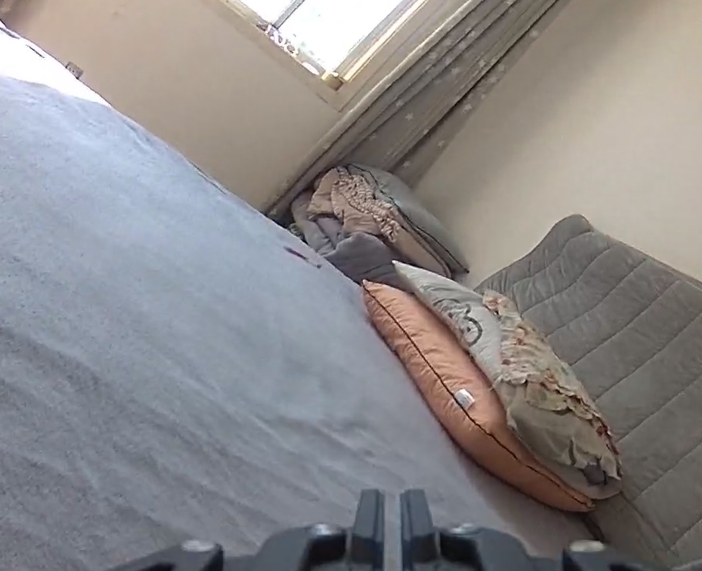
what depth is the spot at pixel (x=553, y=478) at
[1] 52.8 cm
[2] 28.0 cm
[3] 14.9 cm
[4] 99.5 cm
[4]
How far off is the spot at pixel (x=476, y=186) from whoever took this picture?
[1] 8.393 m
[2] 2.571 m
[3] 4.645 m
[2]
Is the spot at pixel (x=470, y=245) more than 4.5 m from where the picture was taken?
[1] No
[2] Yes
[1]
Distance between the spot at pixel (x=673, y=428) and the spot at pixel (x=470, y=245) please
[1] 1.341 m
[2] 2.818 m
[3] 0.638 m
[1]
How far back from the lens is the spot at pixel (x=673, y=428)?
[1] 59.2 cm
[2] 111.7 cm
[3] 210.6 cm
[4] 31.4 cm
[2]
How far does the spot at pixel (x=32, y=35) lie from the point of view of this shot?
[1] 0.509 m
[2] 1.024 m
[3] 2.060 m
[3]
